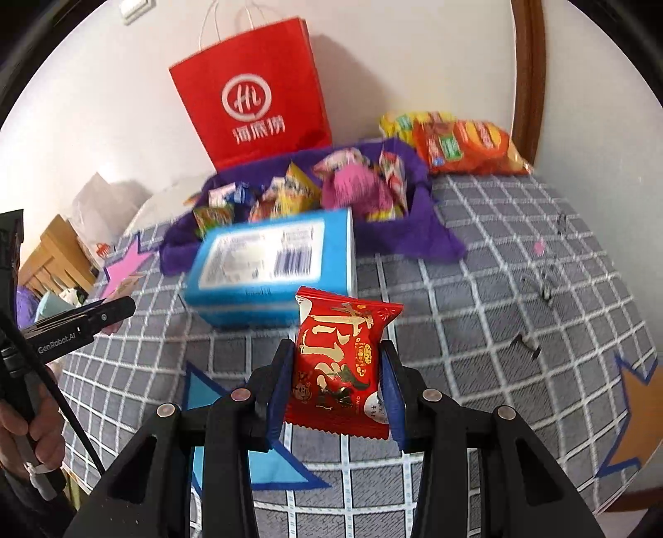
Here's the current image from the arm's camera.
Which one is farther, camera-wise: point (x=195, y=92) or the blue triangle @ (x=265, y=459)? Point (x=195, y=92).
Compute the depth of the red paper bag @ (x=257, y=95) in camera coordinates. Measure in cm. Approx. 30.8 cm.
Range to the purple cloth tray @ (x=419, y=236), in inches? Approx. 9.4 in.
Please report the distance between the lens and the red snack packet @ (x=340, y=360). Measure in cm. Approx. 10.0 cm.
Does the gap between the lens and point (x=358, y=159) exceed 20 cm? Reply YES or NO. YES.
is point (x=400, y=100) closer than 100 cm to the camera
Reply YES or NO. YES.
